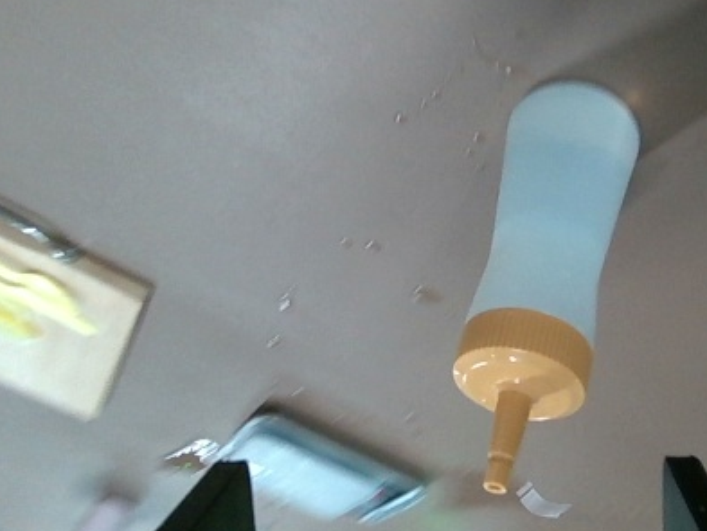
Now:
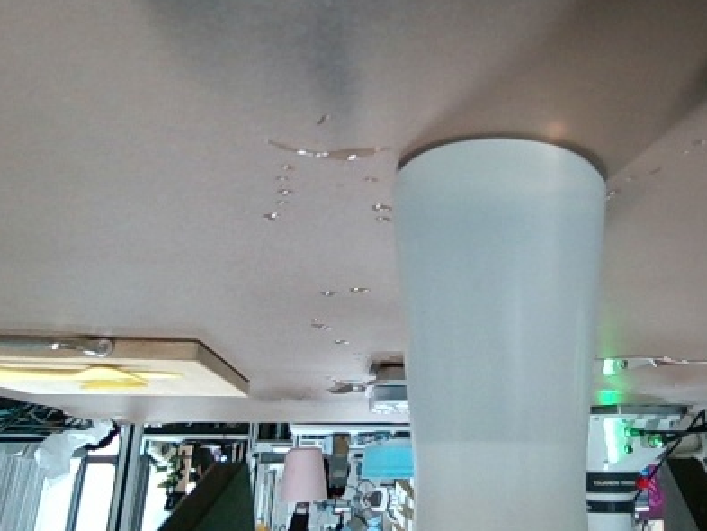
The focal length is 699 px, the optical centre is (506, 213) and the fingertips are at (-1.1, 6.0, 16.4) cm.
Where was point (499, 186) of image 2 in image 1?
[586, 130]
